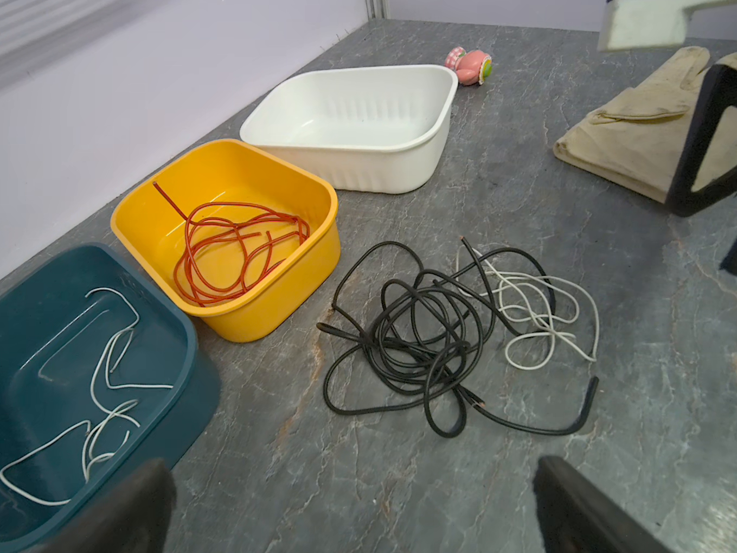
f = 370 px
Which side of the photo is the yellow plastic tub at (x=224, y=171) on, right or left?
Left

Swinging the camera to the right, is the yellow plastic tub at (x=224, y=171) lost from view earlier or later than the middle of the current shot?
Earlier

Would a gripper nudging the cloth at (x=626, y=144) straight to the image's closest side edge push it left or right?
Right

